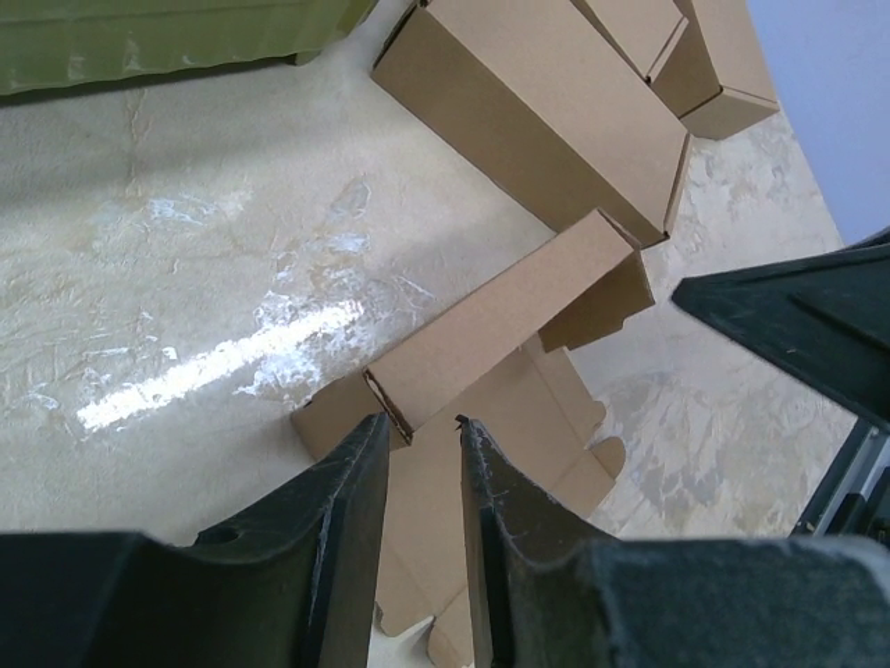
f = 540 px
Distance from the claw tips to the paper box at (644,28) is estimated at 324 millimeters.
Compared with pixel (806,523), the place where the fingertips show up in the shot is higher.
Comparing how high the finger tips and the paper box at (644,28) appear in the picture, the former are lower.
